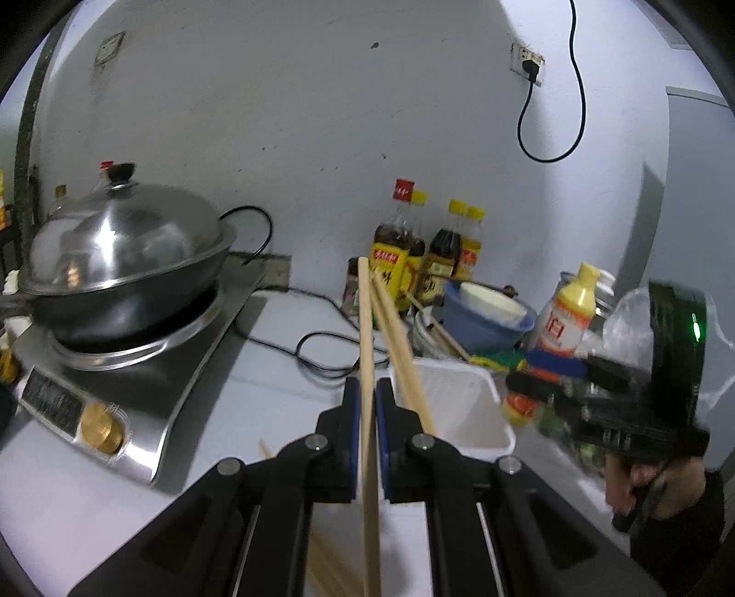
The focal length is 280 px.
* **the surface at <135, 315> distance from lens (cm):** 20.0
* **the surface at <198, 138>-the surface at <474, 466> closer to camera:** surface at <474, 466>
* **the surface at <508, 94> distance from viewpoint (cm):** 40.4
* **more remote of the surface at <498, 449> and the surface at <430, 74>:** surface at <430, 74>
* **the surface at <339, 423> depth estimate (cm):** 9.4
* **3D dist the surface at <508, 94> to the surface at <135, 315> (cm):** 72.8
